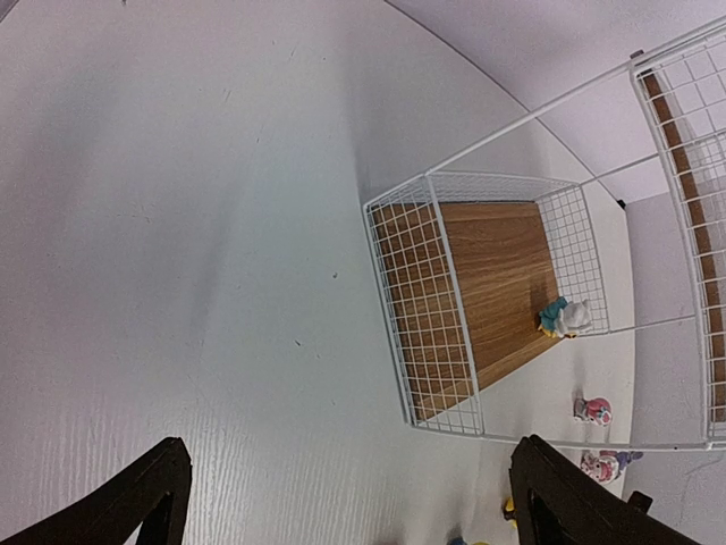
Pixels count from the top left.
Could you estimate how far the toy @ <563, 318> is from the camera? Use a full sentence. Seen from the camera, the toy @ <563, 318> lies at a depth of 15.5 inches.
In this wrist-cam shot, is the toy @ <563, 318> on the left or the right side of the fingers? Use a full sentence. For alignment with the toy @ <563, 318>, the direction of travel is right.
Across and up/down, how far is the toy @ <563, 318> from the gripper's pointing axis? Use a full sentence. The alignment correction needed for the toy @ <563, 318> in gripper coordinates is 9.5 inches right and 5.3 inches down.
